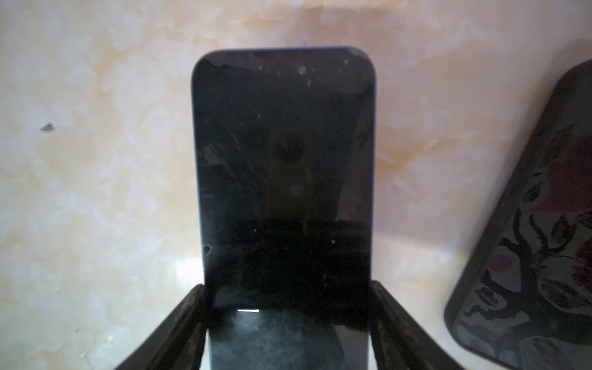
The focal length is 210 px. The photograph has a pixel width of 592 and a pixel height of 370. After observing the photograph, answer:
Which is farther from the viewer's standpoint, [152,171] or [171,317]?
[152,171]

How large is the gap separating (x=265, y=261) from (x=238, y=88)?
0.212 ft

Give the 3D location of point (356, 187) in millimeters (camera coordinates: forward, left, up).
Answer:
(81, -27, -4)

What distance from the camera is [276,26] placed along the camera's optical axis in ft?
0.410

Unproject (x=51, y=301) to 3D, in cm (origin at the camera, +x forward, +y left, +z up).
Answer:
(17.9, 20.3, -10.2)

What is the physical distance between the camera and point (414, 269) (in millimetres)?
125

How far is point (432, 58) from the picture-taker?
0.367 ft

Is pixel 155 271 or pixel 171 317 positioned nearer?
pixel 171 317

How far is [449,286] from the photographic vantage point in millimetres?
123

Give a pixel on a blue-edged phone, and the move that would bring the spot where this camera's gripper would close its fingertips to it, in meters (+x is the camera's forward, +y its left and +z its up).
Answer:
[284,161], offset (-0.013, 0.000, 0.056)

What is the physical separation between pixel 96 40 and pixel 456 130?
240 mm

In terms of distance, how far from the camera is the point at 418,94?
0.115 m

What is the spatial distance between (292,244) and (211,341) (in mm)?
53

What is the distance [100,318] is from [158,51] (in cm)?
20.3

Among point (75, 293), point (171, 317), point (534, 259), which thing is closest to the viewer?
point (171, 317)

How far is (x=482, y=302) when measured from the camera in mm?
113

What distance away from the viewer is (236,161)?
0.082 meters

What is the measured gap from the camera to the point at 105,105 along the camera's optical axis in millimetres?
151
